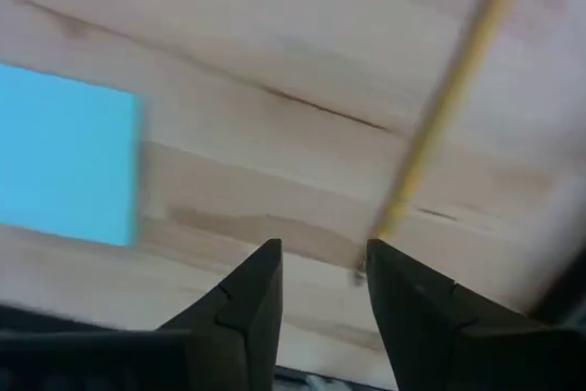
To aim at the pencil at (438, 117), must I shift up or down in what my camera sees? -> Up
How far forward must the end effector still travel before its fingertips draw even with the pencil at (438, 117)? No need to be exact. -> 0.06 m
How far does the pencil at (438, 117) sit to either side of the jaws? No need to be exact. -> 0.05 m right
